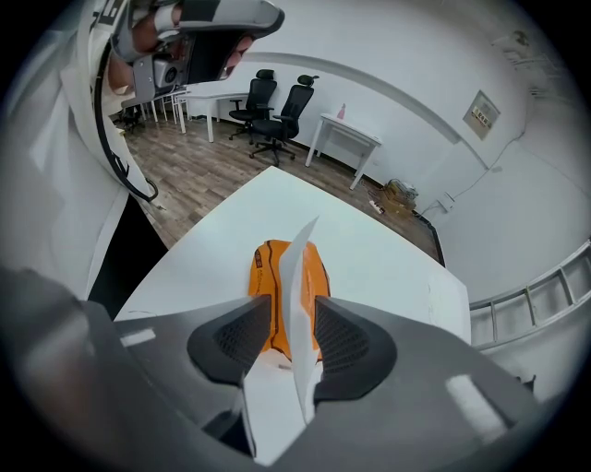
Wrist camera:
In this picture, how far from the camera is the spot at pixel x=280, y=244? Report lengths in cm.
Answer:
17 centimetres from the camera.
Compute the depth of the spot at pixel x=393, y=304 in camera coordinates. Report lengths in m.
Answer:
0.22 metres, roughly.
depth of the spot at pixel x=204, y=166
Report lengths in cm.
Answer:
Its depth is about 144 centimetres.
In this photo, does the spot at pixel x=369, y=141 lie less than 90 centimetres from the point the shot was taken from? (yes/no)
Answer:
No.
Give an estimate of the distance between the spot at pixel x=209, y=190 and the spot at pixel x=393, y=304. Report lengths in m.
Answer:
Best guess: 1.60 metres.
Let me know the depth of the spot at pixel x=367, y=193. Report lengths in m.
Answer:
The depth is 1.77 metres.
